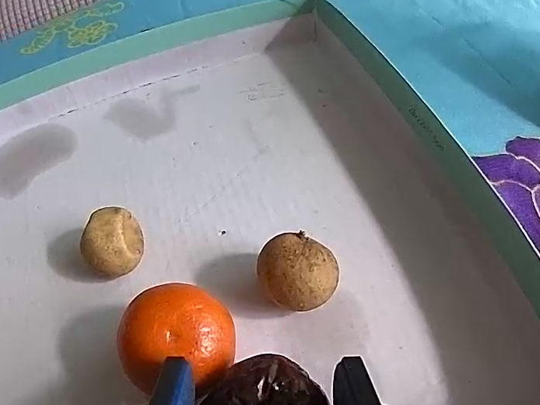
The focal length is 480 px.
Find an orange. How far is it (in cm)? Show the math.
Pixel: (176, 318)
Opposite edges: (117, 337), (235, 339)
Apparent span = √((235 − 117)² + (339 − 337)²) = 118 px
Real span ≈ 3.5 cm
Distance = focal length × real span / apparent span = 480 × 3.5 / 118 = 14.2 cm
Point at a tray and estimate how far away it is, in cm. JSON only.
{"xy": [232, 128], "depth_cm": 21.9}
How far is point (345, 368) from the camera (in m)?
0.110
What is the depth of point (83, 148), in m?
0.225
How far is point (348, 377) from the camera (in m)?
0.107
